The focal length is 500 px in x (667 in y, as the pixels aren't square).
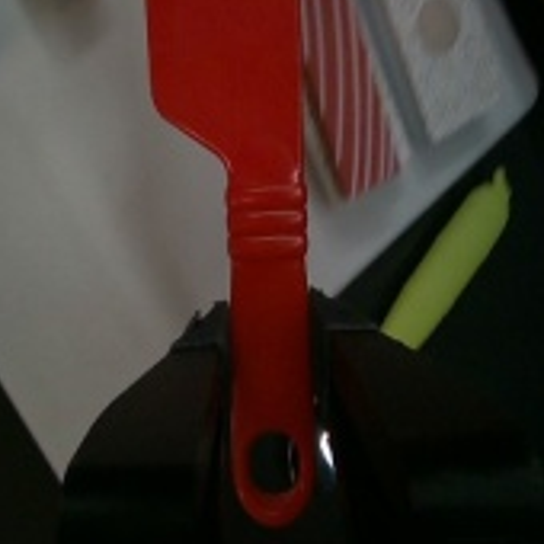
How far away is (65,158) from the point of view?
0.228 m

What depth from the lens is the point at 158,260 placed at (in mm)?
234

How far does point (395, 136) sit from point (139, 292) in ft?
0.423

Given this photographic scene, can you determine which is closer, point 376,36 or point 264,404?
point 264,404

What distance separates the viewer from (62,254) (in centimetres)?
23.0

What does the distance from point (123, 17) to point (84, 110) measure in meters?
0.037

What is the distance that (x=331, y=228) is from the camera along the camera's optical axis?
24.3cm

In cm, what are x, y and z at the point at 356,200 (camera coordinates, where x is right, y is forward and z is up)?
(4.0, 24.3, 2.6)

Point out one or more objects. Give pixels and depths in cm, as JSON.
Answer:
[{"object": "red knife", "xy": [222, 30], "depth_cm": 11.5}]

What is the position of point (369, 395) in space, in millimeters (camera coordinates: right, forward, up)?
(17, 91, -17)

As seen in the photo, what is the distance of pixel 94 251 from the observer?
23.2cm

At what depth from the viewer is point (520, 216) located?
0.837ft

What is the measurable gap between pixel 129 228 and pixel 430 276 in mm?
143

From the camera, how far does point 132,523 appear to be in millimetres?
70

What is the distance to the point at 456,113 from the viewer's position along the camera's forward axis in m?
0.225

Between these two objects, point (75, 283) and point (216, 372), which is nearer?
point (216, 372)

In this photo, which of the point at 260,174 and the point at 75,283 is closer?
the point at 260,174

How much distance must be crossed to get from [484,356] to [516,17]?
126 millimetres
